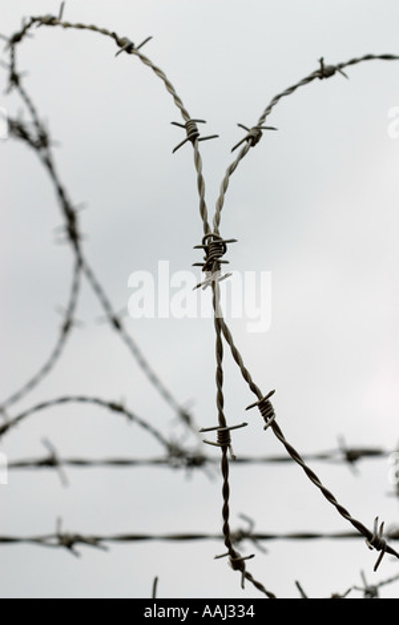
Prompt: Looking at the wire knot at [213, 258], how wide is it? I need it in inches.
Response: Looks like 1.0 inches.

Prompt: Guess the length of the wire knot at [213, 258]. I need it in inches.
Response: About 1.6 inches, I think.

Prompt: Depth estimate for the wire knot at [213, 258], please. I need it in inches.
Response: Approximately 37.2 inches.

